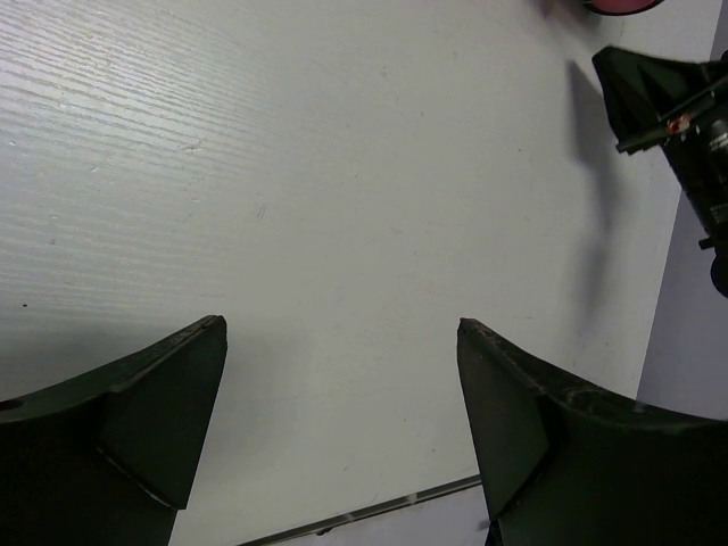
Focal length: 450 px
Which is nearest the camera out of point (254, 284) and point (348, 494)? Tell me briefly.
point (254, 284)
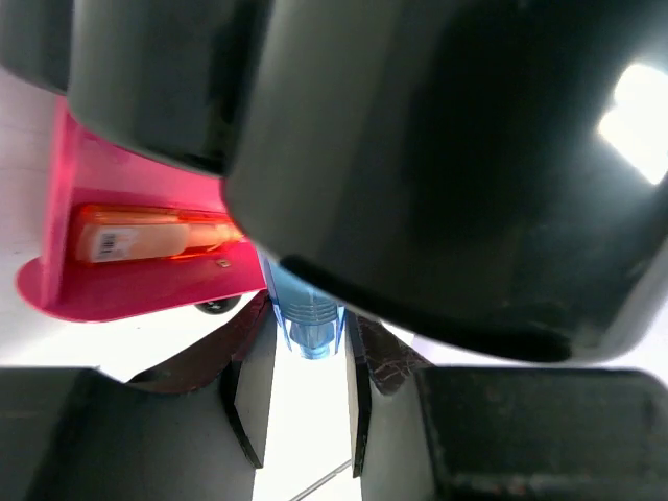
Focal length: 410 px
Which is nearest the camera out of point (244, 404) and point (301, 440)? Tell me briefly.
point (244, 404)
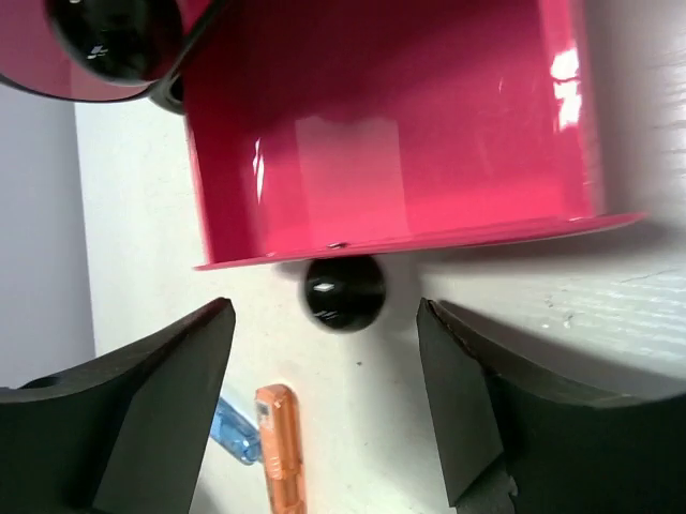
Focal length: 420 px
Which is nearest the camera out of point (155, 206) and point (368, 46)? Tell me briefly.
point (368, 46)
